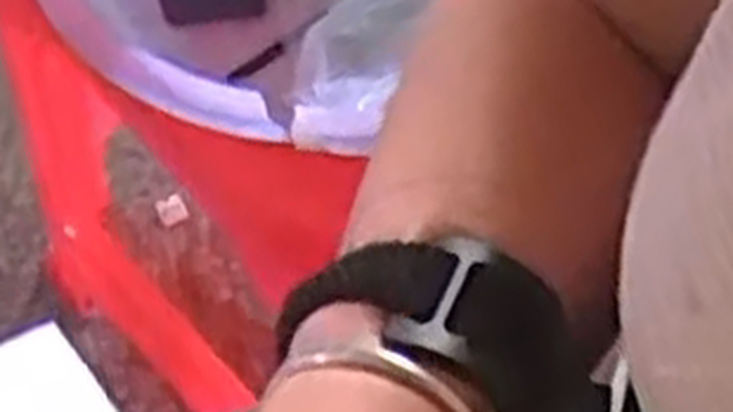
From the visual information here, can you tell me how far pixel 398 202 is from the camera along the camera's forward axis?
0.33 m

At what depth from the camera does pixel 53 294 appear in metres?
1.23

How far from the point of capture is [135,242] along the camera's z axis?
46.48 inches

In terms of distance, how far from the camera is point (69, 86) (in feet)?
2.91

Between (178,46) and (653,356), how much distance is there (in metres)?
0.46

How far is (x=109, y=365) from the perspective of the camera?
1.13 m

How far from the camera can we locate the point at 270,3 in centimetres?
67.9

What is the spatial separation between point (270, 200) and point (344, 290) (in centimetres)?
40.6

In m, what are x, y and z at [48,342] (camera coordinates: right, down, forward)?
(-0.079, 0.034, 0.363)

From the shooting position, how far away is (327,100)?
0.56 meters

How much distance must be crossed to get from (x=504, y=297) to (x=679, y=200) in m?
0.05

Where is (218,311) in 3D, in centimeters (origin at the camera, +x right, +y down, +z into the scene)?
(-11.7, 8.3, 116.3)

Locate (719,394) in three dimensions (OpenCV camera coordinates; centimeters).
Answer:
(6.1, 3.2, 25.5)

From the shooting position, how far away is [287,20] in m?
0.68

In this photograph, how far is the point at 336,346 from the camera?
0.977 feet
